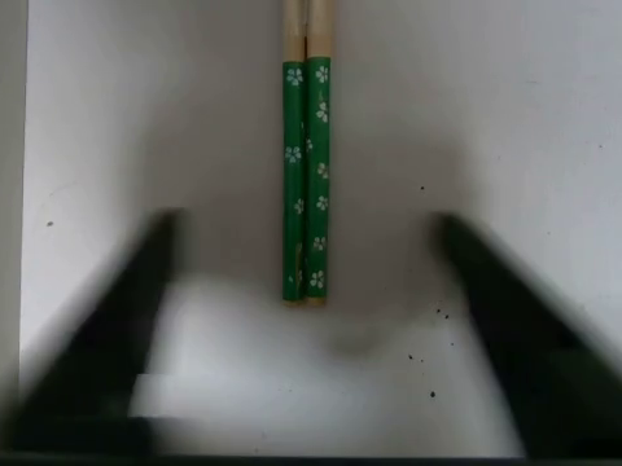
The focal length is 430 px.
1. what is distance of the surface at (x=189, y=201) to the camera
Its depth is about 13.1 centimetres.
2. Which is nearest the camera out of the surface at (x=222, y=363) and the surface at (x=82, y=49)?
The surface at (x=82, y=49), it seems.
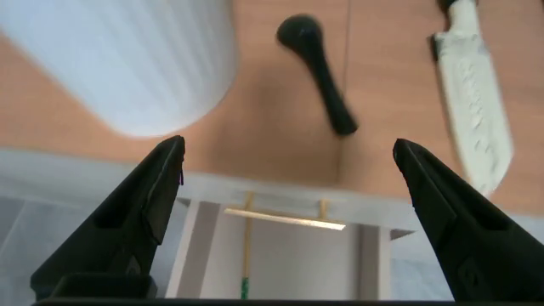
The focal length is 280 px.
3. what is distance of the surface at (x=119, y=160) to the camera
Its depth is about 25.0 centimetres.
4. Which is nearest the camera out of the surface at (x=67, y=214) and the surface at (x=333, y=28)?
The surface at (x=333, y=28), it seems.
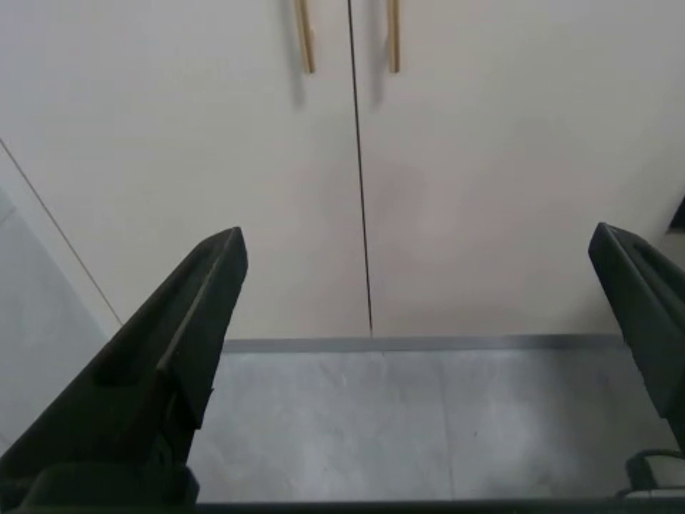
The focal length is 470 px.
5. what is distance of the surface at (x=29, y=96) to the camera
Its depth is about 48.7 centimetres.
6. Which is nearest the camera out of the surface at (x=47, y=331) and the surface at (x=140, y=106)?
The surface at (x=140, y=106), it seems.
